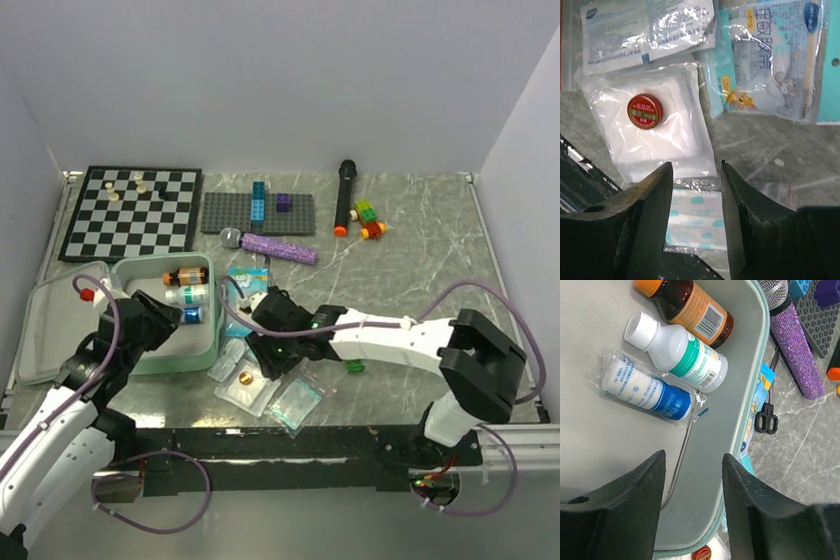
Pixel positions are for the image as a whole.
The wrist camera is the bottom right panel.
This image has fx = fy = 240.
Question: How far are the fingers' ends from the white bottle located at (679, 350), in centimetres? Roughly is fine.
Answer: approximately 11 cm

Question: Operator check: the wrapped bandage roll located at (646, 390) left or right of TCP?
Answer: left

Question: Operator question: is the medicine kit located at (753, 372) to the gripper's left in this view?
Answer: no

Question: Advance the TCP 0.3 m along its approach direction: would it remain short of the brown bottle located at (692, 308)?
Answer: no

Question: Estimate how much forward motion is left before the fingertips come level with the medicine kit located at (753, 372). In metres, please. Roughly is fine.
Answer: approximately 0.11 m

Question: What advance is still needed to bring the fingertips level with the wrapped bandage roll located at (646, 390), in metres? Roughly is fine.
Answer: approximately 0.08 m

